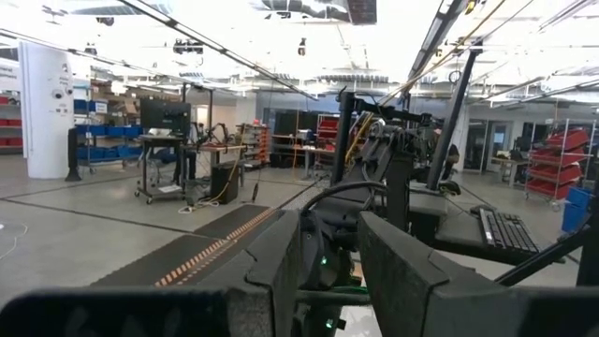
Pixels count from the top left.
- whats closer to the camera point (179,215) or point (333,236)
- Point (333,236)
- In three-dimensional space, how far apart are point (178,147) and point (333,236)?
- Approx. 4.37 m
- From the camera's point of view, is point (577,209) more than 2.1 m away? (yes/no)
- Yes
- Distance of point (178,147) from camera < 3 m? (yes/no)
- No
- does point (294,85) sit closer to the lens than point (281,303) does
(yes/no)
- No
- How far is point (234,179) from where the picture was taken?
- Approx. 4.51 m
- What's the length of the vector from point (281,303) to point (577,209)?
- Approx. 4.72 m
